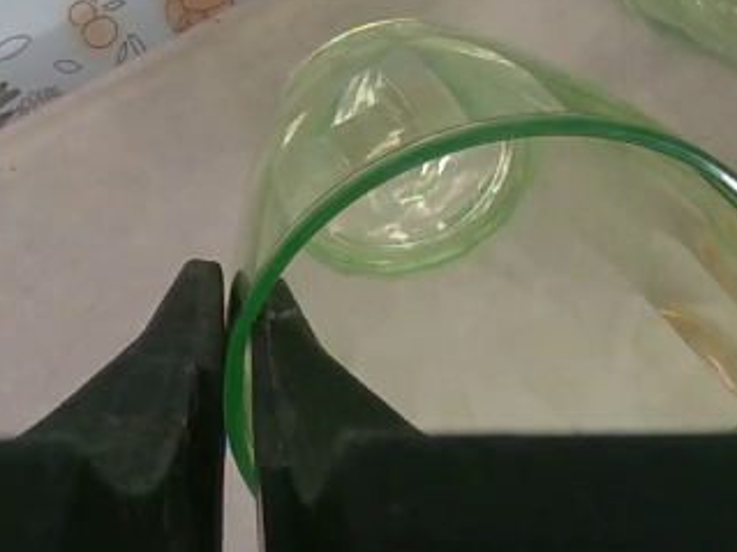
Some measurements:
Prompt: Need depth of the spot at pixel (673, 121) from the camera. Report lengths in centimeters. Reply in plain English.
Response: The depth of the spot at pixel (673, 121) is 25.0 centimeters.

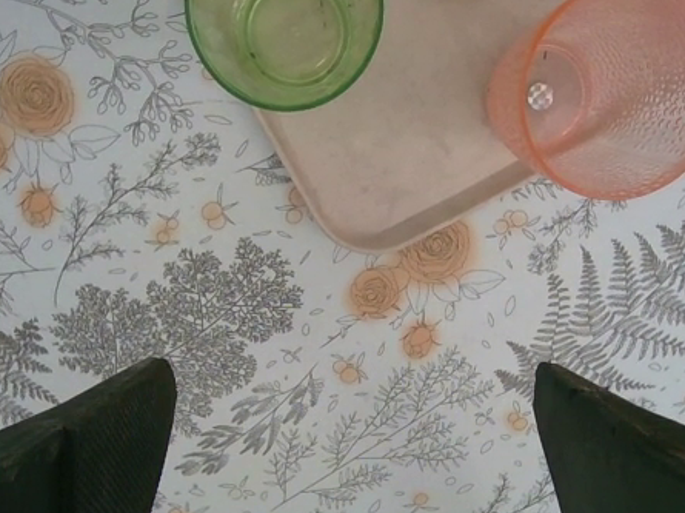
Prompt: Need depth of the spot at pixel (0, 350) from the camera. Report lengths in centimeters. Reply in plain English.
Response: The depth of the spot at pixel (0, 350) is 34.3 centimeters.

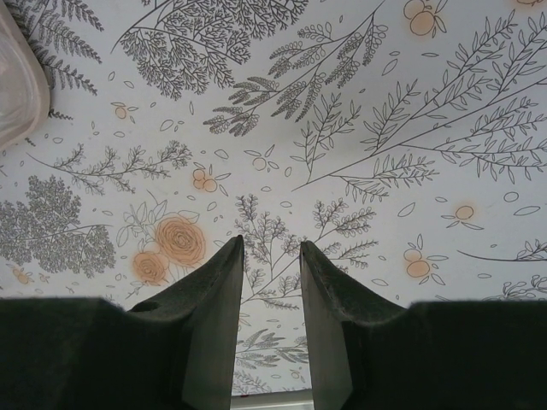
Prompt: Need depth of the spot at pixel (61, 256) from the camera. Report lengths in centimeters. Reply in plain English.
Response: The depth of the spot at pixel (61, 256) is 27.6 centimeters.

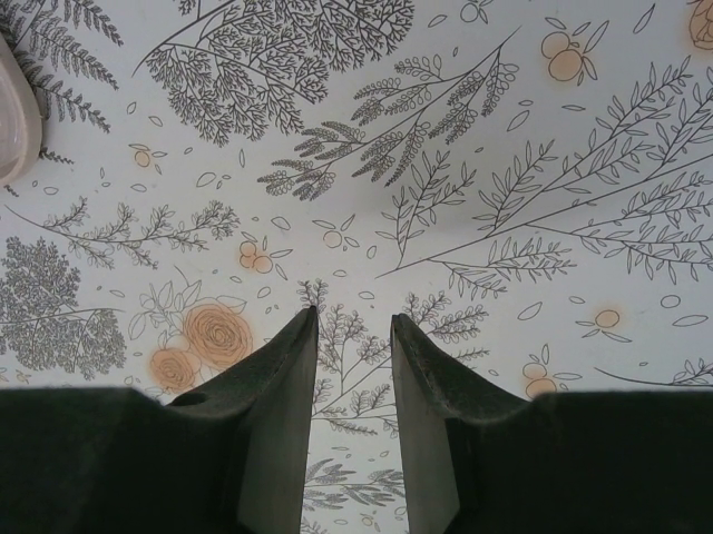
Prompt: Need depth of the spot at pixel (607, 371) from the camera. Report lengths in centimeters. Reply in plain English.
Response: The depth of the spot at pixel (607, 371) is 18.2 centimeters.

